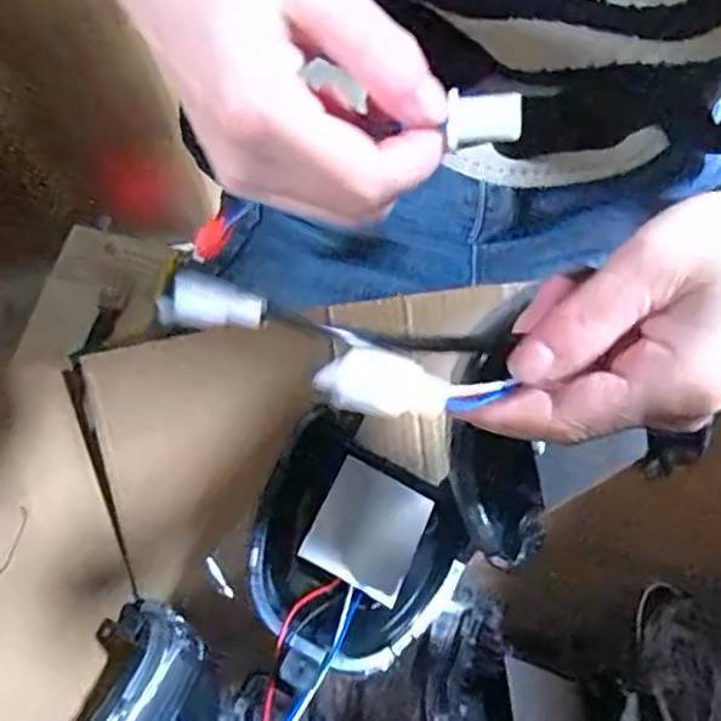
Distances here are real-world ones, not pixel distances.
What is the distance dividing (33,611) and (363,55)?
0.349 meters

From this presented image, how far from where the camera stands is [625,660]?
0.459 m

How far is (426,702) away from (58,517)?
249 mm

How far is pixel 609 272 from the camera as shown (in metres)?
0.201

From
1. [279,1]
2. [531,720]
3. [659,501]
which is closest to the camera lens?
[279,1]

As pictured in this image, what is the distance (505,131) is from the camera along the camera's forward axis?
20.1 cm

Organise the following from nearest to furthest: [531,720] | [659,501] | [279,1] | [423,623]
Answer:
[279,1] < [531,720] < [423,623] < [659,501]

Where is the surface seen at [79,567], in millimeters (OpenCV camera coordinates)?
(-168, 124, 430)

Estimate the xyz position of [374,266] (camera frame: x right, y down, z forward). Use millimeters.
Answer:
(9, -61, 468)

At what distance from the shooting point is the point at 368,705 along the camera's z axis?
1.495 ft

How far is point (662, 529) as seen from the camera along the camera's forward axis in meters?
0.489

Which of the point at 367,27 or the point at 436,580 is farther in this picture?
the point at 436,580

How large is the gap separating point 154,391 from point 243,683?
0.212 meters

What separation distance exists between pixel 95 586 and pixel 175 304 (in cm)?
26.7

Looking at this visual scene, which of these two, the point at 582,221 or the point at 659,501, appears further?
the point at 659,501

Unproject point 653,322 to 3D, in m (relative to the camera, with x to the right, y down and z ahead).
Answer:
(0.082, -0.011, 0.202)

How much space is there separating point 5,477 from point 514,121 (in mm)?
328

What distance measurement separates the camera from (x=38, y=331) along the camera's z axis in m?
0.690

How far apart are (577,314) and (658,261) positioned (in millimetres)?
26

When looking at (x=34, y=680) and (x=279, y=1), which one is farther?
(x=34, y=680)

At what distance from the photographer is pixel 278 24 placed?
7.45 inches

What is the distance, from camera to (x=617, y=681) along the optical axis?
454 millimetres

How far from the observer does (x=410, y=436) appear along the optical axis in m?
0.498
